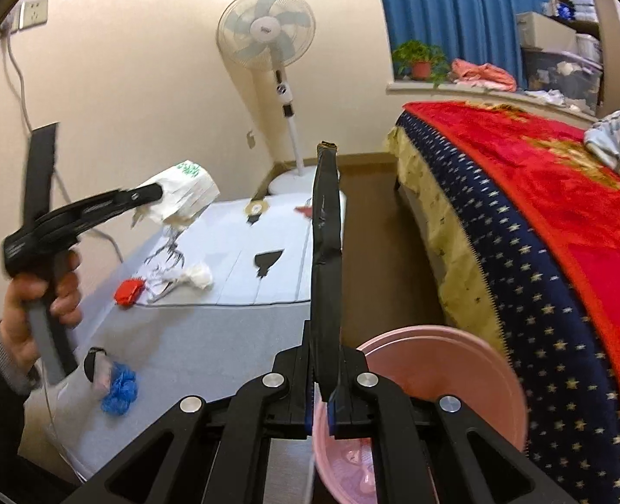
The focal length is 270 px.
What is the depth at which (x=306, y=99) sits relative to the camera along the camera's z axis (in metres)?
1.33

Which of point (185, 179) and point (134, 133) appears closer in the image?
point (185, 179)

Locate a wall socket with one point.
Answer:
[33,12]

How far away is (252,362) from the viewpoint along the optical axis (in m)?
0.31

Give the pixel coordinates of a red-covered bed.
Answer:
(557, 189)

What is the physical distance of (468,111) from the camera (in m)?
0.66

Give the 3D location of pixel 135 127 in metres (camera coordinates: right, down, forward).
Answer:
(-0.457, -0.331, 0.529)

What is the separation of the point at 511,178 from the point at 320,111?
4.259ft

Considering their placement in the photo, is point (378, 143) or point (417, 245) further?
point (378, 143)

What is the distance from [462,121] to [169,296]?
2.666 ft

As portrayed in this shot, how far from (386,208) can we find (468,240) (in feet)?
2.79

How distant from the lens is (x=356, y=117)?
1.39 metres

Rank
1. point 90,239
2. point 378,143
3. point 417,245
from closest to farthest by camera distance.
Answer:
point 90,239 → point 417,245 → point 378,143

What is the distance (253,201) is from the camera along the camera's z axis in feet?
2.03

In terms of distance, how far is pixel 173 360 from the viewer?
0.33 metres

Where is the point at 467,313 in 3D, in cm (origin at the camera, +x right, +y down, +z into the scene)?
(25.4, 9.7, 36.7)

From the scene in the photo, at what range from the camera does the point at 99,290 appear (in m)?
0.43

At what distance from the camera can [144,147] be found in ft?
1.88

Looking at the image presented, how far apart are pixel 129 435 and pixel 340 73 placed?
1627 millimetres
